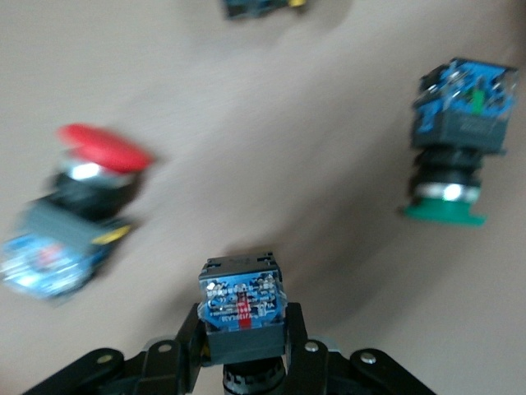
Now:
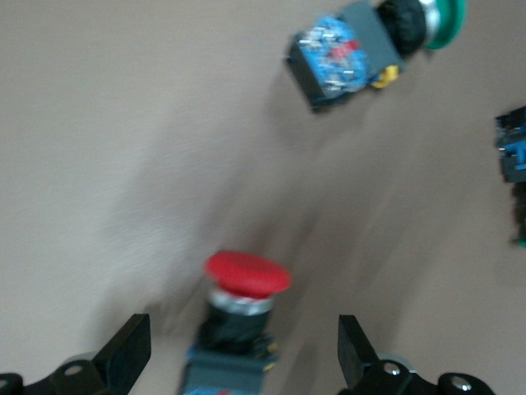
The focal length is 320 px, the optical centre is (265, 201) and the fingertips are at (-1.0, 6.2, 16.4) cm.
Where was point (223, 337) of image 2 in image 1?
[65, 196]
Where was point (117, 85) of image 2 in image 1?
out of view
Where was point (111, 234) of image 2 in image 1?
out of view
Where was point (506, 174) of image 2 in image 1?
[414, 138]
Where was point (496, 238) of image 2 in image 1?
[385, 200]
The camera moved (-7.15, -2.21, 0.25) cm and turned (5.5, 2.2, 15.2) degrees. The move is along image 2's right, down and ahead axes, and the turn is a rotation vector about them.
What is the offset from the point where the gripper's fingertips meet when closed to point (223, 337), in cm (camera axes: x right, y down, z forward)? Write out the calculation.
In image 1: (65, 196)
Lens distortion: small
With the camera's turn undone = (65, 196) rotated by (-5.5, -2.2, -15.2) degrees = (55, 283)
Shift in x = 55 - 223 = -168 px
Pixels from centre = 55 - 265 = -210 px
Depth = (focal length * move right - pixels from centre * move ahead) / shift = (320 * (-7.15) - (-210) * 0.25) / (-168) = (-2288 - (-52.5)) / (-168) = -2235.5 / (-168) = 13.3 cm
Right of the camera = (x - centre x) * depth / focal length = (223 - 265) * 13.3 / 320 = -1.7 cm
Down from the camera = (y - centre y) * depth / focal length = (337 - 201) * 13.3 / 320 = 5.7 cm
Offset = (right, down, depth) - fingertips = (-1.7, 5.7, 13.3) - (-1.0, 6.2, 16.4) = (-0.7, -0.5, -3.1) cm
Would closing now pinch that exact spot? maybe
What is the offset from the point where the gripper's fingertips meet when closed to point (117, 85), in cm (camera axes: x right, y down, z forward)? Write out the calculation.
In image 1: out of view, so can't triangulate
Depth: about 15.1 cm
Right of the camera = (x - centre x) * depth / focal length = (117 - 265) * 15.1 / 320 = -7.0 cm
Down from the camera = (y - centre y) * depth / focal length = (85 - 201) * 15.1 / 320 = -5.5 cm
Offset = (right, down, depth) - fingertips = (-7.0, -5.5, 15.1) - (-1.0, 6.2, 16.4) = (-6.0, -11.7, -1.3) cm
Would closing now pinch that exact spot? no
